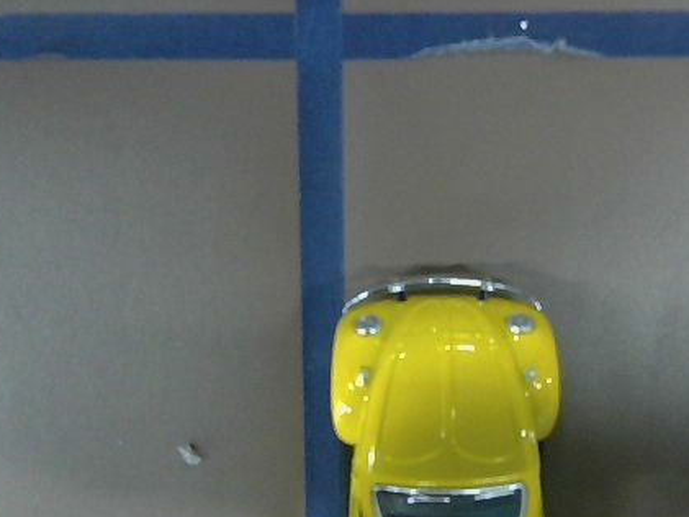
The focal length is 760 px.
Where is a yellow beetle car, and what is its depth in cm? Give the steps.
Location: (444, 462)
Endpoints: (351, 483), (540, 483)
Size in the image = 540 - 351 = 189 px
Actual size ≈ 3.8 cm
Depth = focal length × actual size / size in the image = 760 × 3.8 / 189 = 15.3 cm
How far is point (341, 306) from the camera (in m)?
0.176
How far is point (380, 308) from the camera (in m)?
0.158
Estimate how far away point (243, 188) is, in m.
0.172
